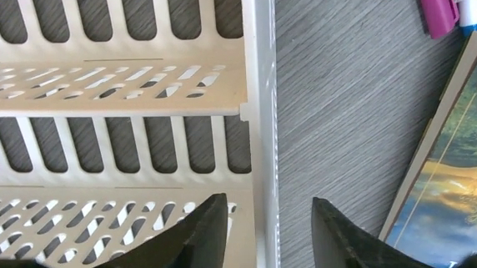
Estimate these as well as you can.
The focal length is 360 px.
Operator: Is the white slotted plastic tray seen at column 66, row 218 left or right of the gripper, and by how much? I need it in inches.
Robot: Left 4.7 inches.
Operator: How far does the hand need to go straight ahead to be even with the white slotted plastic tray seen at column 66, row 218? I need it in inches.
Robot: 1.0 inches.
